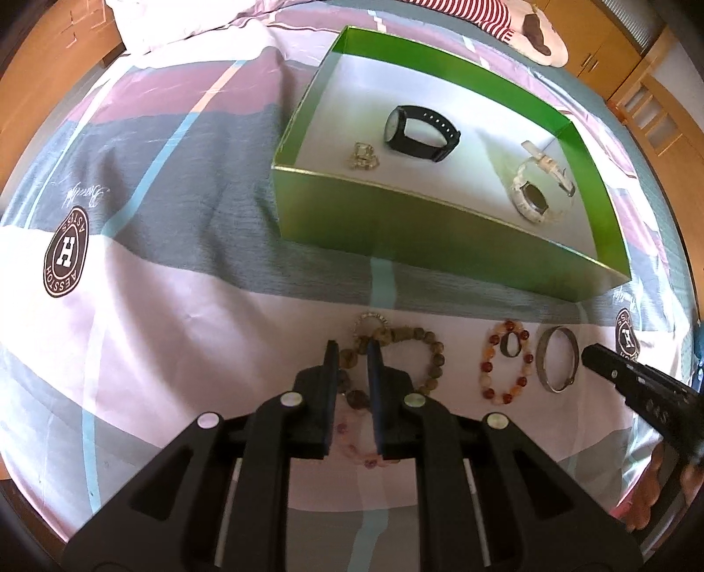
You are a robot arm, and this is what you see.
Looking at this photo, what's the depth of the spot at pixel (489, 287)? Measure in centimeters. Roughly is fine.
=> The spot at pixel (489, 287) sits about 18 cm away.
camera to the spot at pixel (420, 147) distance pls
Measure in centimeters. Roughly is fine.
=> 19 cm or so.
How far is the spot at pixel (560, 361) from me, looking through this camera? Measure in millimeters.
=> Estimated at 177 mm.
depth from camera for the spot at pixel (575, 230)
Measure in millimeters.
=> I'd estimate 206 mm.
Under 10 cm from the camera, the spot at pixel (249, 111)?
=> nope
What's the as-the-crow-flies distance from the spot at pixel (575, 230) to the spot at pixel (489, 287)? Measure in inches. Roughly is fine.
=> ~6 in
